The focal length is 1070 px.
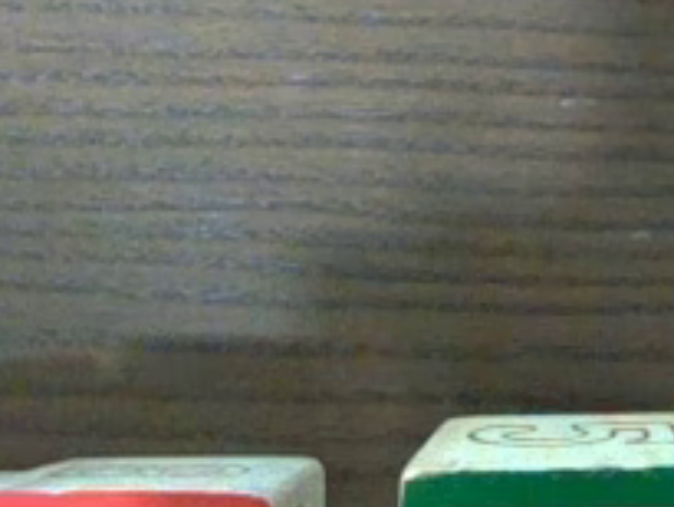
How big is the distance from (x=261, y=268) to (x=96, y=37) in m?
0.033

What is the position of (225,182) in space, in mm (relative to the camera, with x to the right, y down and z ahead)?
(-12, -8, 130)

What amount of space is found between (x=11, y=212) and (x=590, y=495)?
0.081 m

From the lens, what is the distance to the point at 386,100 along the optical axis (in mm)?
128

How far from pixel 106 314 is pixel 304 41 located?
0.039 metres

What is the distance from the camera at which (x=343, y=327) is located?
12.7cm

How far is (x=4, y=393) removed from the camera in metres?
0.131

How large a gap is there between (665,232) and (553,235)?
0.53 inches

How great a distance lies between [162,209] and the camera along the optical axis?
0.429 feet

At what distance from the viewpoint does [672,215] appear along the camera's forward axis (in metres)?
0.122

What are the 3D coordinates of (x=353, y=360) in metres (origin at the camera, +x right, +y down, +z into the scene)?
(0.002, 0.012, 0.126)

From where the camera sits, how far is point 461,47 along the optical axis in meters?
0.128

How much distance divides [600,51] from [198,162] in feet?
0.161

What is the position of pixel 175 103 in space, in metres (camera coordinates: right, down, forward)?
(-0.018, -0.018, 0.132)

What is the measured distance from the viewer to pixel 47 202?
133mm

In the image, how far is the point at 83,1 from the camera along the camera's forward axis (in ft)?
0.440

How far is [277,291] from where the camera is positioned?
0.128m

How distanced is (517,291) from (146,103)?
0.049 meters
